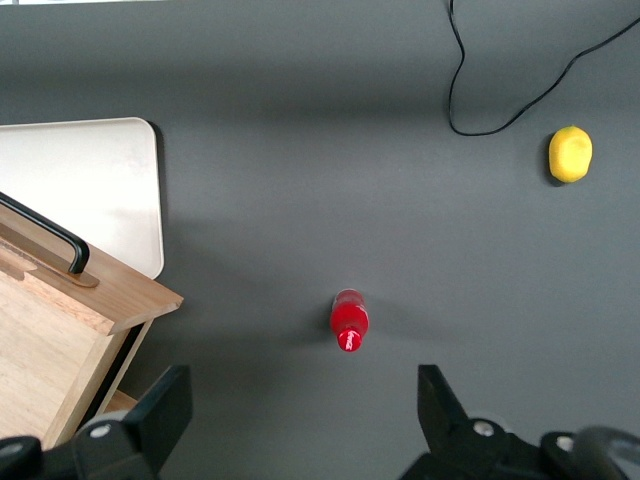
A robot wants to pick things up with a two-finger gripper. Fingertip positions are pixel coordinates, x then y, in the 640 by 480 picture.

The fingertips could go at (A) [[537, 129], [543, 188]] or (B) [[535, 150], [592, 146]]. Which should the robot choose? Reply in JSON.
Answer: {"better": "B", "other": "slips"}

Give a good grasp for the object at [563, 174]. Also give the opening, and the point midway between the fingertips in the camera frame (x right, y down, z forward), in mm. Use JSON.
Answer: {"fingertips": [[560, 126], [563, 185]], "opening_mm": 90, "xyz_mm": [361, -128, 583]}

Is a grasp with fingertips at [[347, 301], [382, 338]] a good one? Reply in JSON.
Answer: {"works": false, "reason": "slips"}

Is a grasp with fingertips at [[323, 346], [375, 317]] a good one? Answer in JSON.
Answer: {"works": true}

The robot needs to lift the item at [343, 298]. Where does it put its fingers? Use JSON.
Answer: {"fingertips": [[325, 341], [372, 319]]}

